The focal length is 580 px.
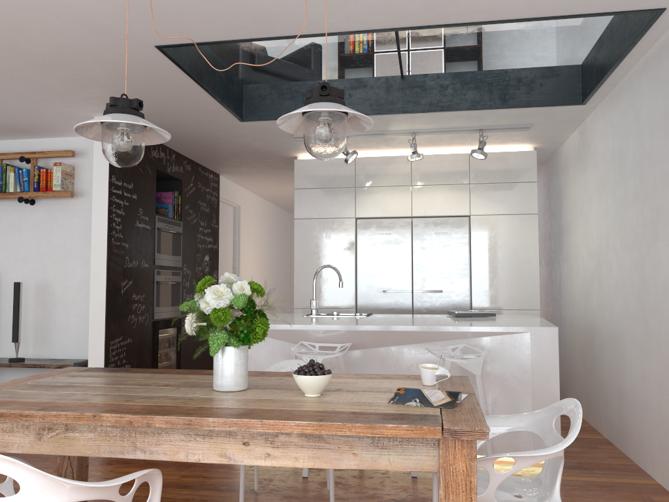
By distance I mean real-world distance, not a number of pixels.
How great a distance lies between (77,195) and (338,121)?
3.92 meters

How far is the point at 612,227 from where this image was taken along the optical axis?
4118mm

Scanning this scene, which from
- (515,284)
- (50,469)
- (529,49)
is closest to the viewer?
(50,469)

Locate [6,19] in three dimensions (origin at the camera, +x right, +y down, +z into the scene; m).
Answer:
(-1.69, -1.20, 3.00)

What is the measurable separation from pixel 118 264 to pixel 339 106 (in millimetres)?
3278

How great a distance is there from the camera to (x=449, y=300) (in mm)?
5644

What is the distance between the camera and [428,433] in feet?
5.29

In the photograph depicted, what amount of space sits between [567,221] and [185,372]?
4.12 meters

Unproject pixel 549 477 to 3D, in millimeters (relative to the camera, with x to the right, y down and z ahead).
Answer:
(781, 822, 2103)

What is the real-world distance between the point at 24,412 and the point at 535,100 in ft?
13.0

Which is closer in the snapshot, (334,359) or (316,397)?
(316,397)

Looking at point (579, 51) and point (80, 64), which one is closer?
point (80, 64)

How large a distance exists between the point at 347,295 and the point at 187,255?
5.79 ft

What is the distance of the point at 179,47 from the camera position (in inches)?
141

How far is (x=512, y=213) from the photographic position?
18.3 ft

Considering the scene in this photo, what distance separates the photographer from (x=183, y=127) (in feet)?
16.4

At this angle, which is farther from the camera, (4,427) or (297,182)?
(297,182)

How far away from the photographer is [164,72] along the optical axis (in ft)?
12.2

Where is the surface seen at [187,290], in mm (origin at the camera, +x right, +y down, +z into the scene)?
(-1553, 417, 6108)

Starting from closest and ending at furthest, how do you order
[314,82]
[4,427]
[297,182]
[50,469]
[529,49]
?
[4,427], [50,469], [529,49], [314,82], [297,182]

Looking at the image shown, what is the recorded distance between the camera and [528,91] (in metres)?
4.44

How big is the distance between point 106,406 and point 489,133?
13.9 ft

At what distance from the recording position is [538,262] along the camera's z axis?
552 centimetres
